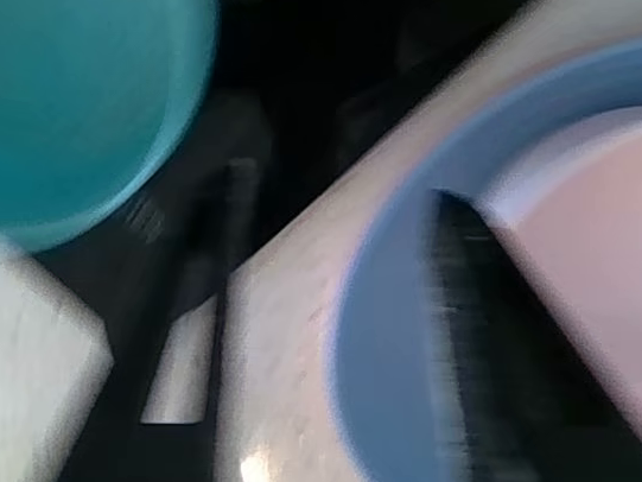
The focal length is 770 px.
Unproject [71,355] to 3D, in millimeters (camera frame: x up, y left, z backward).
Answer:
(-42, 91, -276)

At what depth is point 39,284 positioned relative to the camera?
263 millimetres

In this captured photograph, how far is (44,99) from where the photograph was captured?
0.221 metres

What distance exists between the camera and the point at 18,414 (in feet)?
0.933

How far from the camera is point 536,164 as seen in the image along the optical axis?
25.8 centimetres

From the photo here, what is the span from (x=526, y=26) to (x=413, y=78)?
0.038 m

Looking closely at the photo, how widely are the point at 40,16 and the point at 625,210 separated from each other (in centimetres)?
19.7

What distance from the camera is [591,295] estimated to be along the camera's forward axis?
276 mm

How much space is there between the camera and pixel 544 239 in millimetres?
266

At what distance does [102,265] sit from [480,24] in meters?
0.147

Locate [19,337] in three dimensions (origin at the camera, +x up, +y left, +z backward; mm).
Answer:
(-35, 109, -271)

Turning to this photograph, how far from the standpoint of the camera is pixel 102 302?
267 millimetres

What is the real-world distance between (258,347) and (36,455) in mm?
99

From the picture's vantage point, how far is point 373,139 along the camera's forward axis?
0.833 ft

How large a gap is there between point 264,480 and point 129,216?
121 mm

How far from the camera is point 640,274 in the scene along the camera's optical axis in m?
0.275

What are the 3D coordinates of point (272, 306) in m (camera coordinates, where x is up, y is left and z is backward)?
(-0.023, 0.018, -0.274)

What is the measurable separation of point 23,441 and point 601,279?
221mm
